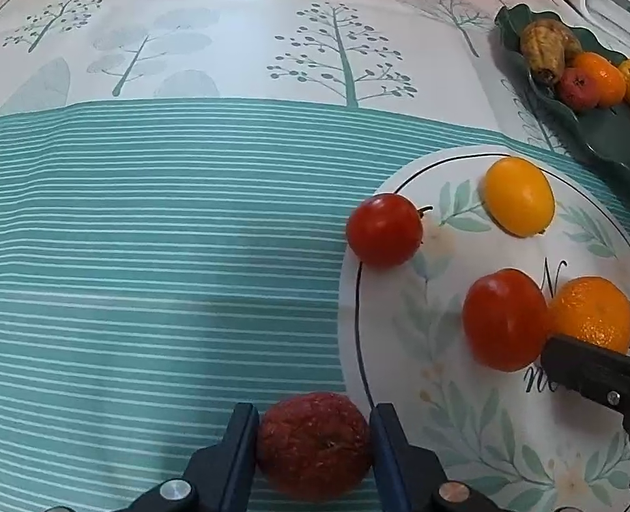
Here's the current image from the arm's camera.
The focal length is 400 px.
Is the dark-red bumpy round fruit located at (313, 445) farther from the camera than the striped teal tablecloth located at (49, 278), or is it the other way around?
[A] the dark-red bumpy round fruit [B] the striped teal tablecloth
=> B
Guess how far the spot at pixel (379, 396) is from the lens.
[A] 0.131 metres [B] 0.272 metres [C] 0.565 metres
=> A
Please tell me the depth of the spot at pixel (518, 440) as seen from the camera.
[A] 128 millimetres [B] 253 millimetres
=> A
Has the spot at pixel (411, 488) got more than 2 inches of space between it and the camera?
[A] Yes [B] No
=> A
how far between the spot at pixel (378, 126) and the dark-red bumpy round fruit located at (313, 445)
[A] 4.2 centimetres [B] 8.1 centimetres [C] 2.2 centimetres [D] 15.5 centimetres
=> D
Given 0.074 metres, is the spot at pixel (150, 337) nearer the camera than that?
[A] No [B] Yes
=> A
